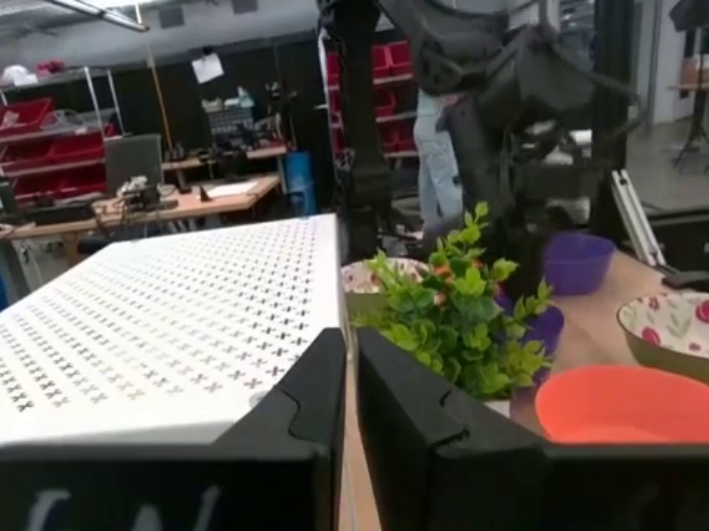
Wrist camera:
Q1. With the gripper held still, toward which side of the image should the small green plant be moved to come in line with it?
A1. left

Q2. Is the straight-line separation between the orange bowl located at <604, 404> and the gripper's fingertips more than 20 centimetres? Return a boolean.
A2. True

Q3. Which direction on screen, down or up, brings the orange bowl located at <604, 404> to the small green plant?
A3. up

